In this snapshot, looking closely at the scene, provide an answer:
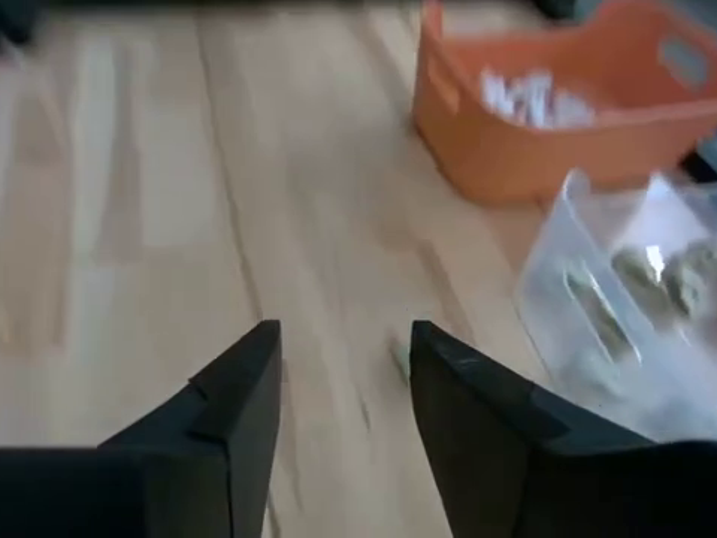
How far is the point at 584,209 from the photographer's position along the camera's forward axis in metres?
0.359

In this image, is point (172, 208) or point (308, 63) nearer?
point (172, 208)

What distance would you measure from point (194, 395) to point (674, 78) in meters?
0.431

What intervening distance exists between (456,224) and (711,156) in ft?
0.708

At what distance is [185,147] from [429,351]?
0.297 meters

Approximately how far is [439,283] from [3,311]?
24.7 cm

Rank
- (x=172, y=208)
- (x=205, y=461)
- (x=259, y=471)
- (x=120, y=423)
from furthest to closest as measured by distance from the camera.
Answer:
(x=172, y=208), (x=120, y=423), (x=259, y=471), (x=205, y=461)

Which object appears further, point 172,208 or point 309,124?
point 309,124

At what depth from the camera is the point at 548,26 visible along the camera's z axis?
513 mm

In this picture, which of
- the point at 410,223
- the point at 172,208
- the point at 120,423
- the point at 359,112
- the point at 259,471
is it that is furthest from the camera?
the point at 359,112

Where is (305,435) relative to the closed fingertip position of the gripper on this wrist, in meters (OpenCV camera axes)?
(-0.025, 0.063, 0.125)

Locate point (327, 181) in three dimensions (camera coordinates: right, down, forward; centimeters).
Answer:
(-2.2, -6.1, 33.8)

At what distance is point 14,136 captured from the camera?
0.316 metres

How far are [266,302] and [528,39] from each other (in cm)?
30.0

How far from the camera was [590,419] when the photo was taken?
0.069m

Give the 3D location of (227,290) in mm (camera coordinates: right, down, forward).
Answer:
(-75, 12, 274)

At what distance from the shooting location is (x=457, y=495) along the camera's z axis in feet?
0.276

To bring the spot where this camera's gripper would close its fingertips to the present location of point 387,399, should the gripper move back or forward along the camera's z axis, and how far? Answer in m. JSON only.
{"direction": "forward", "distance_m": 0.143}

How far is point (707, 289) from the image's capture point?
1.072ft

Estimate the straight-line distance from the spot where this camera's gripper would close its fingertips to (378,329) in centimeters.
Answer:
16.8

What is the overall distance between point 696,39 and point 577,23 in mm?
154

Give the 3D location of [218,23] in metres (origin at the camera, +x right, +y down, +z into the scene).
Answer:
(-0.129, -0.226, 0.434)

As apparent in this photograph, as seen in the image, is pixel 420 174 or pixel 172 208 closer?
pixel 172 208

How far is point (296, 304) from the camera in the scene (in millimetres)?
277

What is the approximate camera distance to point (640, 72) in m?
0.401

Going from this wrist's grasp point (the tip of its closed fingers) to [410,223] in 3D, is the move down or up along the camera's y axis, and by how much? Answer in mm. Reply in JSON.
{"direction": "up", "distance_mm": 48}

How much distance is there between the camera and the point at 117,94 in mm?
358
